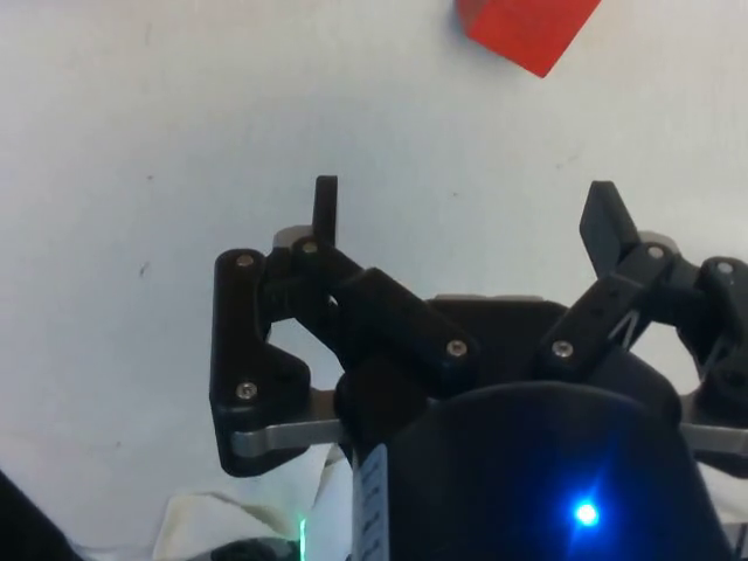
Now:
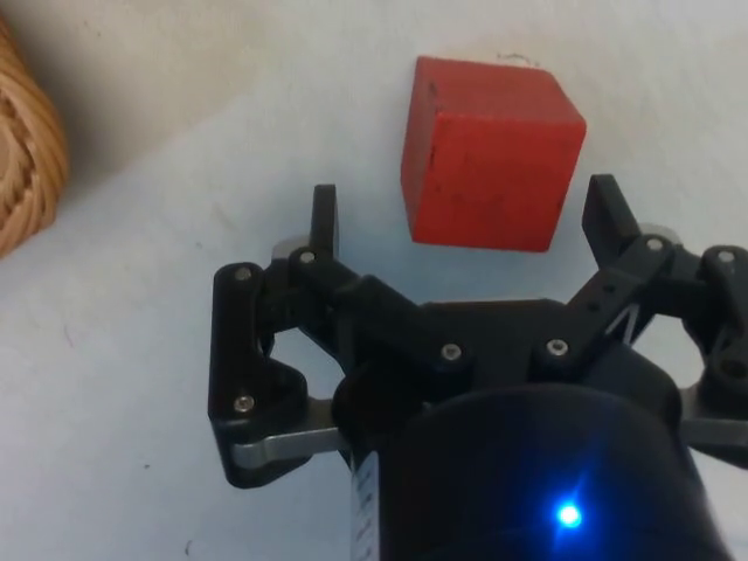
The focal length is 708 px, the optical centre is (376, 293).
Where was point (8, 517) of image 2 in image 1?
[7, 186]
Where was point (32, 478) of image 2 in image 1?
[48, 155]
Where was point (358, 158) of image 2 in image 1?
out of view
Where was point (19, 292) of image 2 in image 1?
out of view
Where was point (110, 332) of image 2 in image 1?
[182, 43]
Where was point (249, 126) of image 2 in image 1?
out of view
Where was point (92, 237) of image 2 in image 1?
out of view
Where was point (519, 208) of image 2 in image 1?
[541, 36]
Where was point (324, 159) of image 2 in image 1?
out of view
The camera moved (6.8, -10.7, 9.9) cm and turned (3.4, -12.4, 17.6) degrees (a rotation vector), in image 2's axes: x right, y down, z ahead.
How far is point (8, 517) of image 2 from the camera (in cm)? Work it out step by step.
Match in image 1: (7, 186)
Lens distortion: small
Corrected for the turn = (7, 186) rotated by (-3.4, 12.4, -17.6) degrees = (176, 319)
Parallax in y = 319 - 517 = -198 px
Pixels from centre = 319 - 293 = 26 px
Depth = (focal length * move down - pixels from centre * move ahead) / parallax = (708 * (-10.7) - 26 * 9.9) / (-198) = (-7575.6 - 257.4) / (-198) = -7833 / (-198) = 39.6 cm
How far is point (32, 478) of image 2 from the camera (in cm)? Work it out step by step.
Match in image 1: (48, 155)
Lens distortion: small
Corrected for the turn = (48, 155) rotated by (-3.4, 12.4, -17.6) degrees = (201, 281)
Parallax in y = 281 - 478 = -197 px
Pixels from centre = 281 - 293 = -12 px
Depth = (focal length * move down - pixels from centre * move ahead) / parallax = (708 * (-10.7) - (-12) * 9.9) / (-197) = (-7575.6 - (-118.8)) / (-197) = -7456.8 / (-197) = 37.9 cm
